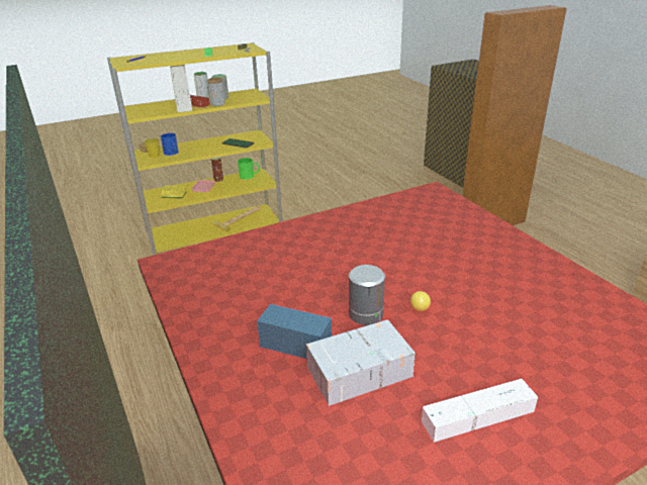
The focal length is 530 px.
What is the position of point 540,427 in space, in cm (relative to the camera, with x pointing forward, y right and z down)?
(88.9, 36.1, 30.9)

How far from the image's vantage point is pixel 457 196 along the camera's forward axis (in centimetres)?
163.3

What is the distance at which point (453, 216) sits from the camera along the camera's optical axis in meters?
1.523

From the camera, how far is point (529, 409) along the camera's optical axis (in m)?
0.910

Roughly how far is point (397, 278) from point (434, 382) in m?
0.336

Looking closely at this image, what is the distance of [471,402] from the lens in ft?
2.924

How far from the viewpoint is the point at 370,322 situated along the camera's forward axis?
1115 millimetres

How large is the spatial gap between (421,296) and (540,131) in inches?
72.35

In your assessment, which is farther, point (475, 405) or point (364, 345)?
point (364, 345)

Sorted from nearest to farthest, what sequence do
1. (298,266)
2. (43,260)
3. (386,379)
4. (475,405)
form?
1. (43,260)
2. (475,405)
3. (386,379)
4. (298,266)

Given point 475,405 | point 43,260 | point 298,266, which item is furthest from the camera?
point 298,266

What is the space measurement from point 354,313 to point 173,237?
6.257 feet

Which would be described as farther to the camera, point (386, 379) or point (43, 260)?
point (386, 379)

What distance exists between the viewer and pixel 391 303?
1186 mm

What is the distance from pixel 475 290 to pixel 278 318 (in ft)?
1.549

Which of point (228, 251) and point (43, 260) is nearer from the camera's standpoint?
point (43, 260)

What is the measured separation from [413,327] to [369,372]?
0.211 m

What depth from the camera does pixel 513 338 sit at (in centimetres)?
107.7

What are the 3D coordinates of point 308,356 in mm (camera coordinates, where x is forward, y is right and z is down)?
(991, -27, 211)

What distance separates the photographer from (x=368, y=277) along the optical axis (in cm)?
108.4

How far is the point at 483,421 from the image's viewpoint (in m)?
0.885

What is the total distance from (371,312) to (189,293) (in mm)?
432

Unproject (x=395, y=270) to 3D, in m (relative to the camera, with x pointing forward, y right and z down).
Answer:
(1.298, 0.176, 0.068)
